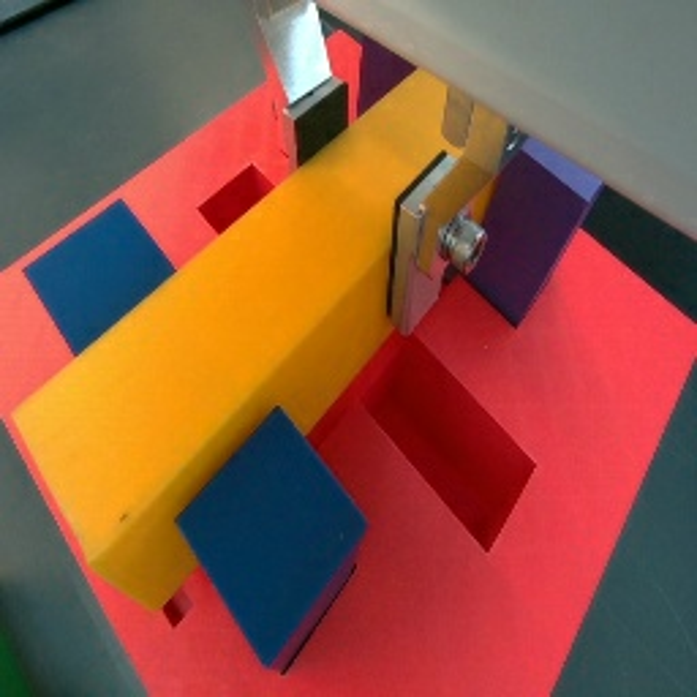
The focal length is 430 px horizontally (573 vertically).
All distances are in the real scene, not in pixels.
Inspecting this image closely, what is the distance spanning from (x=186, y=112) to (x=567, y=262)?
10.14 inches

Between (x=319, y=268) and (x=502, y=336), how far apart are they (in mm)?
104

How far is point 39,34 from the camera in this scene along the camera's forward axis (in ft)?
1.058

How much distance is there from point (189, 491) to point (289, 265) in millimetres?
48

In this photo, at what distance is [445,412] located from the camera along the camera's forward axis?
191 mm

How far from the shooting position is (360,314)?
120 mm

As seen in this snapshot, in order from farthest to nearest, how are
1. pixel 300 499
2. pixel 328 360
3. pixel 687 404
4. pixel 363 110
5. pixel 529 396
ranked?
pixel 687 404
pixel 363 110
pixel 529 396
pixel 328 360
pixel 300 499

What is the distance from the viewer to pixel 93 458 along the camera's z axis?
0.082 m

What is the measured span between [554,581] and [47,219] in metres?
0.301

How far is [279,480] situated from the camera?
0.090 meters

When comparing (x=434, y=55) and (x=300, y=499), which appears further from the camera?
(x=300, y=499)

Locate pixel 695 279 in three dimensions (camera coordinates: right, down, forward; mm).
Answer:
(202, -30, 240)

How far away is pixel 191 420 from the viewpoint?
87 millimetres

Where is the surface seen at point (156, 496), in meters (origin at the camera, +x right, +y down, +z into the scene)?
(-0.035, 0.021, 0.080)

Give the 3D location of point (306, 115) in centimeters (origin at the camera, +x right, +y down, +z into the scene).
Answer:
(-1.0, -5.2, 12.5)

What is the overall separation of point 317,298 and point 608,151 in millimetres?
65

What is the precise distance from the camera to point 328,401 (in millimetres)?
130

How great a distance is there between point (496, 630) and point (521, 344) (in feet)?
0.284

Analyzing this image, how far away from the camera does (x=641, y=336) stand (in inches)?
7.33

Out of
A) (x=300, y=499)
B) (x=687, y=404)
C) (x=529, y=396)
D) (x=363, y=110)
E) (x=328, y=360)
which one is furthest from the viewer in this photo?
(x=687, y=404)

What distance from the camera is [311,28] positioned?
12.3cm

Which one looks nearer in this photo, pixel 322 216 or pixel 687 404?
pixel 322 216
